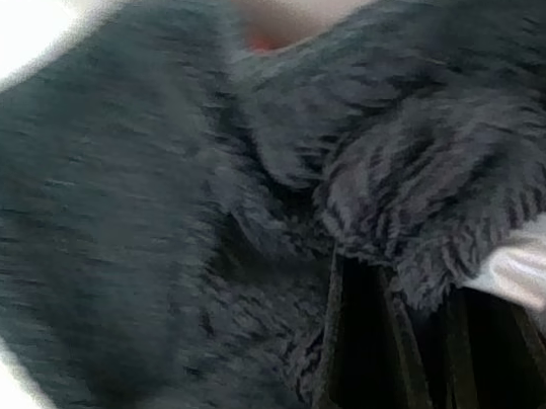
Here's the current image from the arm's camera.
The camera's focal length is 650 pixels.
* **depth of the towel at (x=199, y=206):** 5.1 inches.
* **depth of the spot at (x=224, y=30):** 4.7 inches.
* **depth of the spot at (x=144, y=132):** 5.0 inches.
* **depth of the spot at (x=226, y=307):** 5.0 inches.
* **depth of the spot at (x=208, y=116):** 4.9 inches.
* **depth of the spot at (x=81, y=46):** 5.0 inches.
